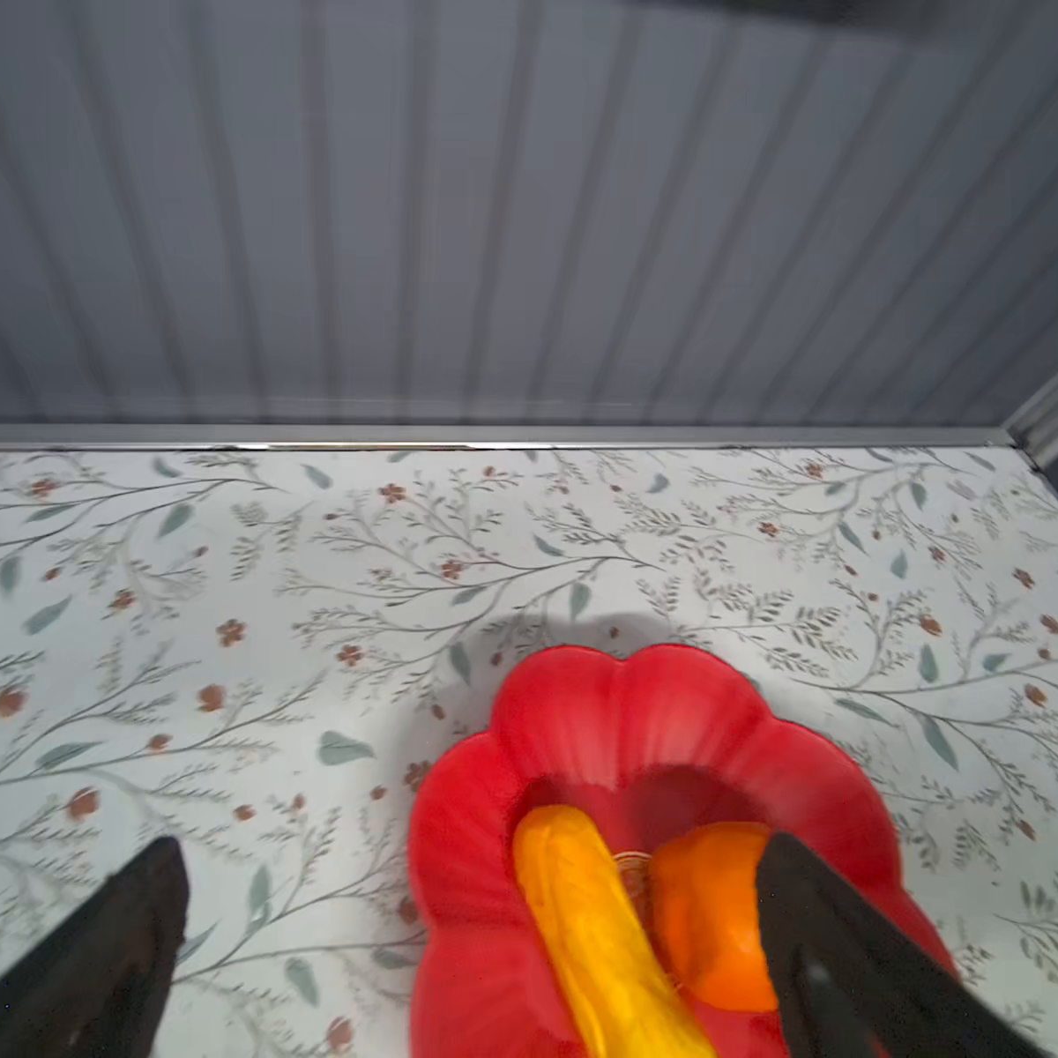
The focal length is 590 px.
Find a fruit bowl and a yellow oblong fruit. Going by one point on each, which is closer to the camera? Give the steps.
Fruit bowl: pixel (648, 740), depth ≈ 34.6 cm
Yellow oblong fruit: pixel (630, 1011), depth ≈ 24.7 cm
Comparison: 24.7 < 34.6
Answer: yellow oblong fruit
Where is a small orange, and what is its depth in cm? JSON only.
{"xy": [707, 931], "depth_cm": 25.4}
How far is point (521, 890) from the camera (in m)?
0.296
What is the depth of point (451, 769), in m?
0.288
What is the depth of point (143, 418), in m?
0.480
